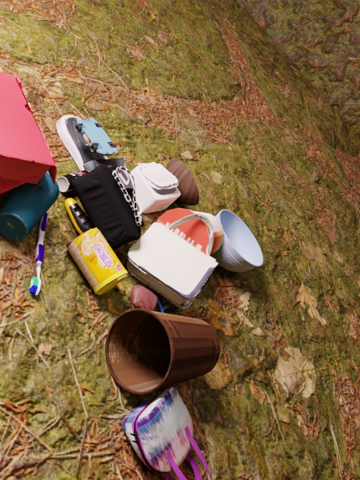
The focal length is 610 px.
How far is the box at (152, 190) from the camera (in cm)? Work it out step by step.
Edges: (151, 162), (161, 210)
Physical size across the view ≈ 10.6 cm
Apparent size = √((161 - 151)² + (210 - 162)²) = 49 px
Distance from the camera = focal length × physical size / apparent size = 610 × 10.6 / 49 = 132.0 cm
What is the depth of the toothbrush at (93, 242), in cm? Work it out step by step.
Edges: (65, 199), (123, 290)
Physical size across the view ≈ 19.8 cm
Apparent size = √((123 - 65)² + (290 - 199)²) = 108 px
Distance from the camera = focal length × physical size / apparent size = 610 × 19.8 / 108 = 111.8 cm
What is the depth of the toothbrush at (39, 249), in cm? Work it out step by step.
Edges: (42, 216), (35, 296)
Physical size across the view ≈ 13.6 cm
Apparent size = √((42 - 35)² + (296 - 216)²) = 80 px
Distance from the camera = focal length × physical size / apparent size = 610 × 13.6 / 80 = 103.7 cm
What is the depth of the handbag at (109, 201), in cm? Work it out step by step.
Edges: (97, 165), (138, 239)
Physical size across the view ≈ 15.7 cm
Apparent size = √((138 - 97)² + (239 - 165)²) = 85 px
Distance from the camera = focal length × physical size / apparent size = 610 × 15.7 / 85 = 112.7 cm
